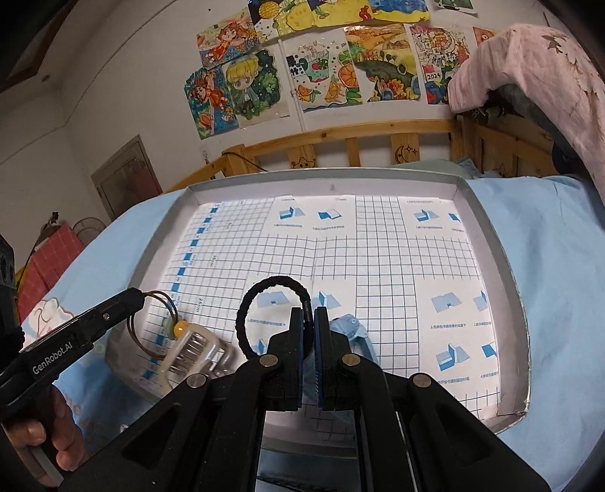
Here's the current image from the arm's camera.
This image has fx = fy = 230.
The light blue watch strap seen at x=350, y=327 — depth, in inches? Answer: Approx. 5.3 inches.
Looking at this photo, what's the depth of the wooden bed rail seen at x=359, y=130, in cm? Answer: Approx. 84.5 centimeters.
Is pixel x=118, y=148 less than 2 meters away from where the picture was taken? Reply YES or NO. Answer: YES.
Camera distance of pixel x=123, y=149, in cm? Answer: Approx. 115.2 centimeters.
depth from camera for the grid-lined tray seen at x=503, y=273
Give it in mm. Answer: Approx. 142 millimeters.
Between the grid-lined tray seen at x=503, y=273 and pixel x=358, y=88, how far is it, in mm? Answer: Approx. 939 millimeters.
